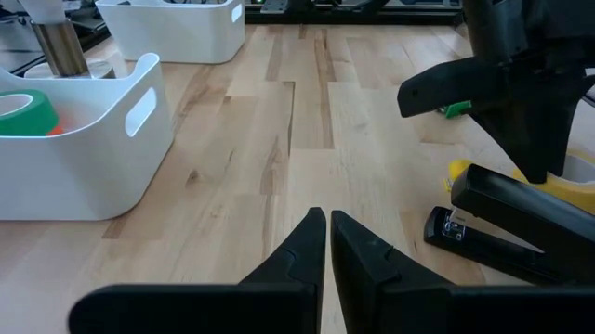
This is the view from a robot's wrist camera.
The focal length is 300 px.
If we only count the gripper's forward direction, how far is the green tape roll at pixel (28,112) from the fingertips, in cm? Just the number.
15.4

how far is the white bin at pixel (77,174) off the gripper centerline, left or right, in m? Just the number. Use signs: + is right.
-0.153

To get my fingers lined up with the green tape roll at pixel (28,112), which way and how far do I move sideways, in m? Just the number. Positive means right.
-0.239

